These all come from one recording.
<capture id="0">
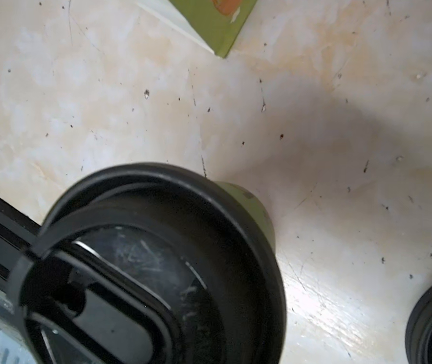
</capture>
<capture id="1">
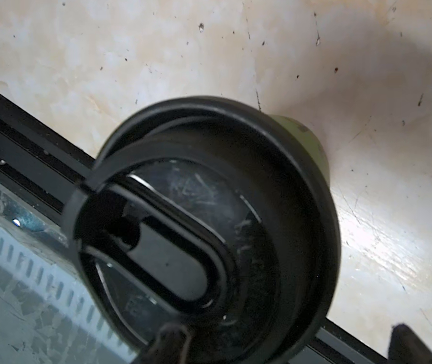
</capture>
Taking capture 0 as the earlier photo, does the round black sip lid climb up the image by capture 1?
Yes.
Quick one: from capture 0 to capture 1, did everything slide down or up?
Up.
